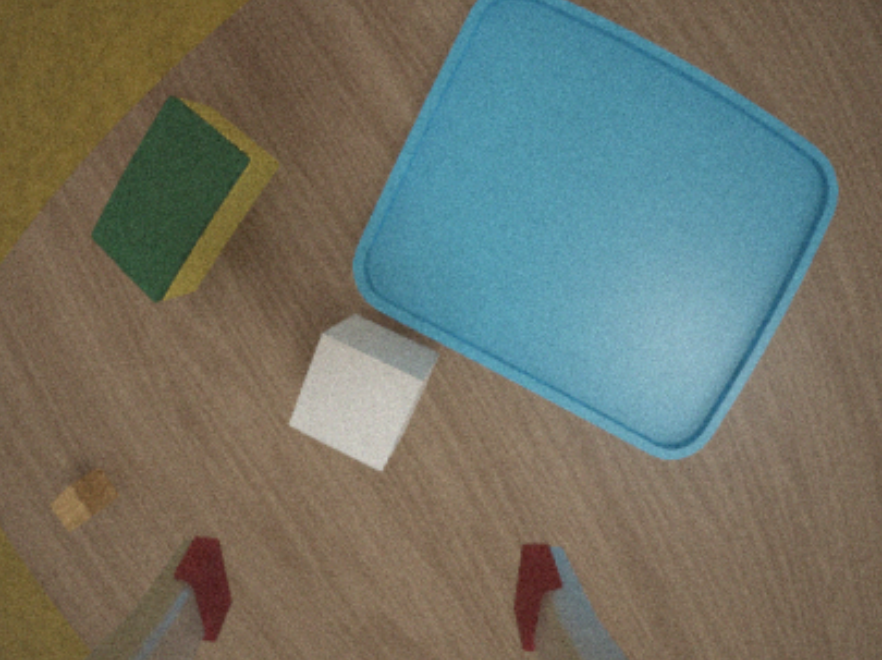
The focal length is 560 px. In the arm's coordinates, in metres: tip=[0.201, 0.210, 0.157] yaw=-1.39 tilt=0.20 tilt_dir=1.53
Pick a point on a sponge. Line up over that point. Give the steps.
Sponge: pixel (181, 199)
Going straight down, the gripper lands at: (457, 380)
Error right in the image ≈ -0.125 m
Error up in the image ≈ 0.092 m
Image right, in the arm's axes = (cos(yaw), sin(yaw)) = (cos(-1.39), sin(-1.39)) = (0.180, -0.984)
Image up, in the arm's axes = (-sin(yaw), cos(yaw)) = (0.984, 0.180)
Move = error right × image right + error up × image up = -0.125 × (0.180, -0.984) + 0.092 × (0.984, 0.180) = (0.068, 0.140) m
Goal = tip + move = (0.201, 0.210) + (0.068, 0.140) = (0.269, 0.350) m
Distance to move = √(0.068² + 0.140²) = 0.156 m
Already lined up (within 0.02 m)? 0.156 ≥ 0.02, so no
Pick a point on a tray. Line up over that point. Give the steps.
Tray: pixel (595, 221)
Going straight down, the gripper lands at: (457, 380)
Error right in the image ≈ 0.063 m
Error up in the image ≈ 0.080 m
Image right, in the arm's axes = (cos(yaw), sin(yaw)) = (cos(-1.39), sin(-1.39)) = (0.180, -0.984)
Image up, in the arm's axes = (-sin(yaw), cos(yaw)) = (0.984, 0.180)
Move = error right × image right + error up × image up = 0.063 × (0.180, -0.984) + 0.080 × (0.984, 0.180) = (0.090, -0.048) m
Goal = tip + move = (0.201, 0.210) + (0.090, -0.048) = (0.291, 0.162) m
Distance to move = √(0.090² + (-0.048)²) = 0.102 m
Already lined up (within 0.02 m)? 0.102 ≥ 0.02, so no
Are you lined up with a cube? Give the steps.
Cube: pixel (362, 388)
Going straight down, the gripper lands at: (457, 380)
Error right in the image ≈ -0.035 m
Error up in the image ≈ 0.008 m
Image right, in the arm's axes = (cos(yaw), sin(yaw)) = (cos(-1.39), sin(-1.39)) = (0.180, -0.984)
Image up, in the arm's axes = (-sin(yaw), cos(yaw)) = (0.984, 0.180)
Move = error right × image right + error up × image up = -0.035 × (0.180, -0.984) + 0.008 × (0.984, 0.180) = (0.002, 0.036) m
Goal = tip + move = (0.201, 0.210) + (0.002, 0.036) = (0.203, 0.246) m
Distance to move = √(0.002² + 0.036²) = 0.036 m
Lined up (within 0.02 m)? 0.036 ≥ 0.02, so no
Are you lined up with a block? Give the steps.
Block: pixel (83, 499)
Going straight down, the gripper lands at: (457, 380)
Error right in the image ≈ -0.236 m
Error up in the image ≈ -0.090 m
Image right, in the arm's axes = (cos(yaw), sin(yaw)) = (cos(-1.39), sin(-1.39)) = (0.180, -0.984)
Image up, in the arm's axes = (-sin(yaw), cos(yaw)) = (0.984, 0.180)
Move = error right × image right + error up × image up = -0.236 × (0.180, -0.984) + (-0.090) × (0.984, 0.180) = (-0.131, 0.216) m
Goal = tip + move = (0.201, 0.210) + (-0.131, 0.216) = (0.070, 0.426) m
Distance to move = √((-0.131)² + 0.216²) = 0.253 m
Lined up (within 0.02 m)? 0.253 ≥ 0.02, so no
